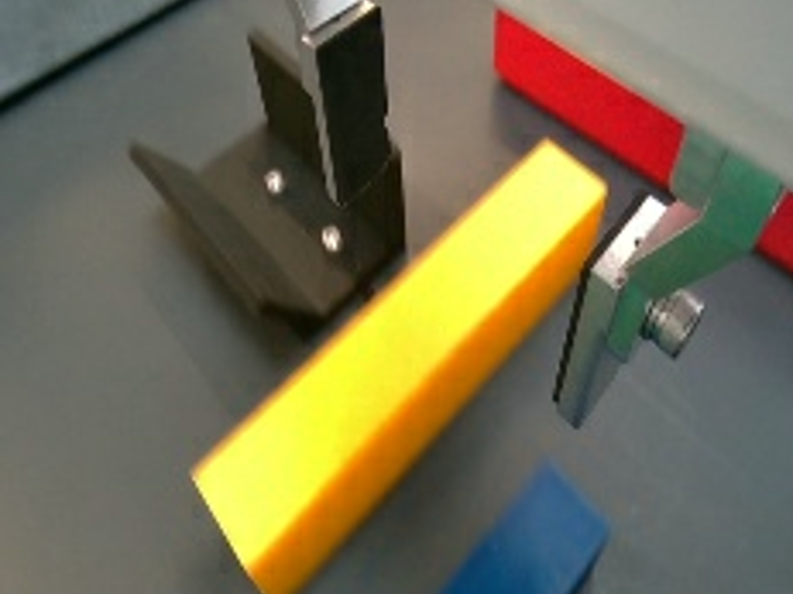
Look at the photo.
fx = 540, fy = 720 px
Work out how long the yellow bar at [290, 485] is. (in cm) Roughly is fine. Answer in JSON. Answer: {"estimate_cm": 20}
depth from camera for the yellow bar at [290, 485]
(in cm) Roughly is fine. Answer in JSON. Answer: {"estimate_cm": 19}
